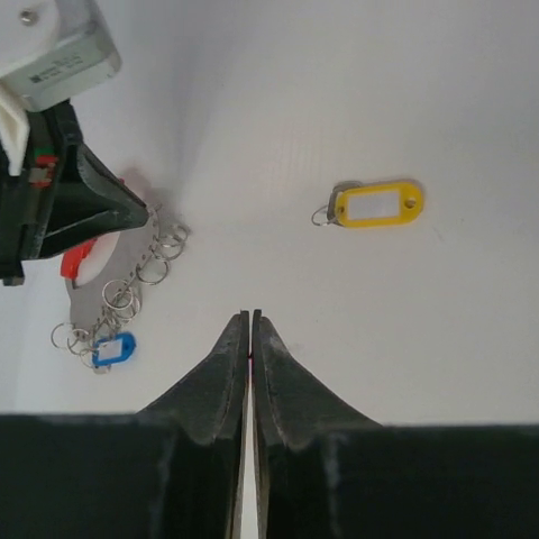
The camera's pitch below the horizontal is 55 deg.
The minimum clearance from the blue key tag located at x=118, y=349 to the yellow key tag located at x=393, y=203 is 19.1 cm.
